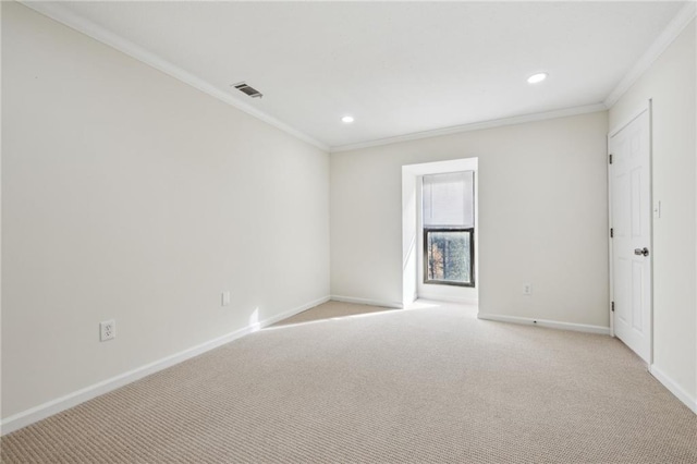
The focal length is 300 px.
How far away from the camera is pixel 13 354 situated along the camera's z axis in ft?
5.42

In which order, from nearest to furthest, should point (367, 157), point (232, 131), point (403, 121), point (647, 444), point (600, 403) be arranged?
point (647, 444), point (600, 403), point (232, 131), point (403, 121), point (367, 157)

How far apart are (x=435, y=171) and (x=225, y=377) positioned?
12.6 feet

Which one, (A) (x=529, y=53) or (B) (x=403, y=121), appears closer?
(A) (x=529, y=53)

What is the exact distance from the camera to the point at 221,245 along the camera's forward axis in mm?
2949

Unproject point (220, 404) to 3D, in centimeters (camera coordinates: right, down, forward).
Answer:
(-82, 110, 192)

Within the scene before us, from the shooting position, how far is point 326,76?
262 centimetres

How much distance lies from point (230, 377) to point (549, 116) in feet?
13.5

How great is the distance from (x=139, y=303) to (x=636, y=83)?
438cm

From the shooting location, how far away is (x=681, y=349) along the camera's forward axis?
1931 mm

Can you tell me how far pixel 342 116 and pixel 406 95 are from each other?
829 mm

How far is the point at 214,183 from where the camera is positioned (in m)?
2.86

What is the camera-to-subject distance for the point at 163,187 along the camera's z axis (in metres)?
2.43

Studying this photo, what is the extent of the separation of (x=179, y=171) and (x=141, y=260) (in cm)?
79

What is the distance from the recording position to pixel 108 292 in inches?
81.7

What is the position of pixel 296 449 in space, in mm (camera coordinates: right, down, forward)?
(-262, 1102, 1520)

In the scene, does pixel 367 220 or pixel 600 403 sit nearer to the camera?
pixel 600 403

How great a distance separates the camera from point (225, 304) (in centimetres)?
299

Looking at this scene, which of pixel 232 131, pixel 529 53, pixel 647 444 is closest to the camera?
pixel 647 444

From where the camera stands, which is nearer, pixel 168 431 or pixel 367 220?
pixel 168 431

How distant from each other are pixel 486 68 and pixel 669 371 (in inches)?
101

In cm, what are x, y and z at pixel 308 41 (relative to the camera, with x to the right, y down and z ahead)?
(-28, -135, 213)

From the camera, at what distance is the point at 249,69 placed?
2500mm
